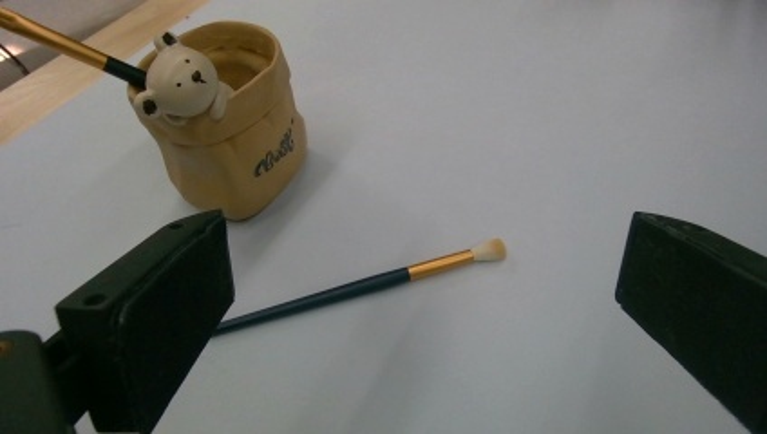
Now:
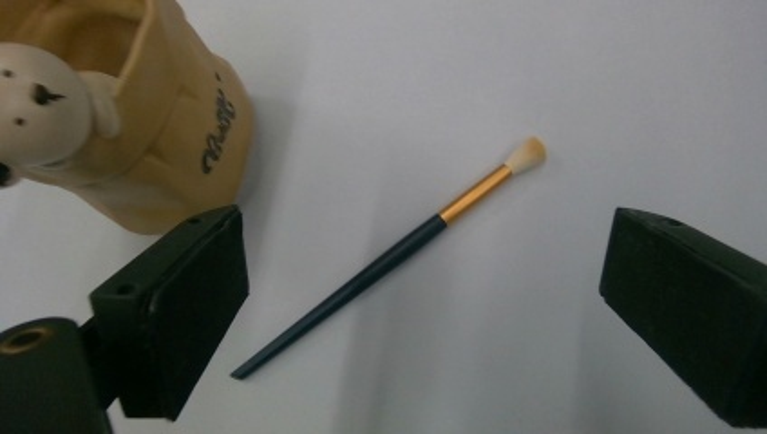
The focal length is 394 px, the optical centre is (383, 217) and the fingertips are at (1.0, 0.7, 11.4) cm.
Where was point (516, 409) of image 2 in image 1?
out of view
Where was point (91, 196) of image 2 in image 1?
[175, 155]
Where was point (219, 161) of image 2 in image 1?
[267, 173]
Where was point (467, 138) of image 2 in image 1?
[450, 224]
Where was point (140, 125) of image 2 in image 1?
[233, 121]
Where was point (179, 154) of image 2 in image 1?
[246, 153]
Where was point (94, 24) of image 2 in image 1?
[234, 69]
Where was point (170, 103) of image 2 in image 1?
[256, 119]
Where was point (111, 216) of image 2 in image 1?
[176, 178]
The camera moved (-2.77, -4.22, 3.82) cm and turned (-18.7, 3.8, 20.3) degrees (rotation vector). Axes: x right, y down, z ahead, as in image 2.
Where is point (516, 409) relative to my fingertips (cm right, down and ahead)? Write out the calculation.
In image 1: out of view, so can't triangulate
Depth ~ 15.1 cm
Right of the camera = (x - centre x) * depth / focal length = (516 - 383) * 15.1 / 394 = 5.1 cm
Down from the camera = (y - centre y) * depth / focal length = (409 - 217) * 15.1 / 394 = 7.4 cm
From the fingertips = (right, down, depth) - fingertips = (5.1, 7.4, 15.1) - (1.0, 0.7, 11.4) = (4.1, 6.7, 3.7) cm
Is that point where the fingertips would close? no
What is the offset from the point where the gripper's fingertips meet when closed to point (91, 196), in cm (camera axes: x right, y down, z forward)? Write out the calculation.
In image 1: (175, 155)
Lens distortion: small
Without the rotation = (175, 155) rotated by (18.7, -3.8, -20.3) degrees = (88, 104)
Parallax in y = 104 - 196 = -92 px
Pixels from centre = 104 - 217 = -113 px
Depth = (focal length * move down - pixels from centre * move ahead) / parallax = (394 * (-4.22) - (-113) * 3.82) / (-92) = (-1662.68 - (-431.66)) / (-92) = -1231.02 / (-92) = 13.4 cm
Right of the camera = (x - centre x) * depth / focal length = (91 - 383) * 13.4 / 394 = -9.9 cm
Down from the camera = (y - centre y) * depth / focal length = (196 - 217) * 13.4 / 394 = -0.7 cm
From the fingertips = (right, down, depth) - fingertips = (-9.9, -0.7, 13.4) - (1.0, 0.7, 11.4) = (-10.9, -1.4, 2.0) cm
Is that point where the fingertips would close? no
